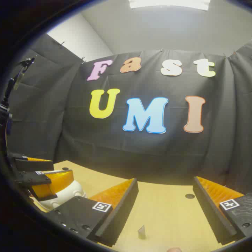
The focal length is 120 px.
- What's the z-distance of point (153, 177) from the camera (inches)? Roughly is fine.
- About 29 in
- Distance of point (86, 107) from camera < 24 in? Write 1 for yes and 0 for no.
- 0
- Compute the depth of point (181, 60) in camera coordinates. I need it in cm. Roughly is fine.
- About 76 cm
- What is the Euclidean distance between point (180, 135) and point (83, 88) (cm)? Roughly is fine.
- About 112 cm
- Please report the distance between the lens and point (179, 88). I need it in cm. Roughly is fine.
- About 74 cm
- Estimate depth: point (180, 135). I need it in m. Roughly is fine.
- About 0.70 m
